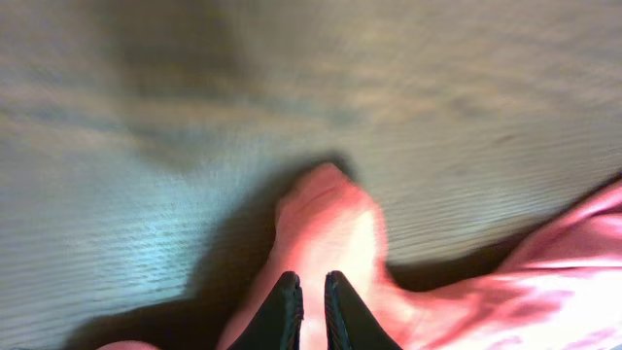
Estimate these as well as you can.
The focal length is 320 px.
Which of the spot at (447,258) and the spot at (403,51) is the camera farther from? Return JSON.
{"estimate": "spot at (447,258)"}
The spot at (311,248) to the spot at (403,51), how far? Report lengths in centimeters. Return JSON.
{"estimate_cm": 12.2}
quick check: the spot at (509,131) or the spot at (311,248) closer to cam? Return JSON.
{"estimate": "spot at (311,248)"}
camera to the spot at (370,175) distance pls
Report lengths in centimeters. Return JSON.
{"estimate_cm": 19.1}
